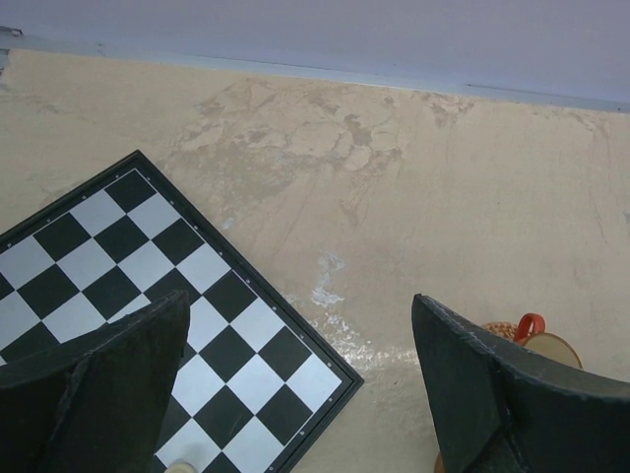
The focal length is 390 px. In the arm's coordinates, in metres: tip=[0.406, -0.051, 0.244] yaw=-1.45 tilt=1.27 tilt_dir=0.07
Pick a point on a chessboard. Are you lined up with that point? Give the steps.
Chessboard: at (261, 386)
Spot straight below the gripper: (270, 363)
Error right in the image ≈ -0.006 m
Error up in the image ≈ -0.018 m
Image right, in the arm's axes = (cos(yaw), sin(yaw)) = (cos(-1.45), sin(-1.45)) = (0.121, -0.993)
Image up, in the arm's axes = (-sin(yaw), cos(yaw)) = (0.993, 0.121)
Move = error right × image right + error up × image up = -0.006 × (0.121, -0.993) + (-0.018) × (0.993, 0.121) = (-0.019, 0.004) m
Target = tip + move = (0.406, -0.051) + (-0.019, 0.004) = (0.387, -0.047) m
Distance to move = √((-0.019)² + 0.004²) = 0.019 m
Lined up (within 0.02 m)? 0.019 < 0.02, so yes
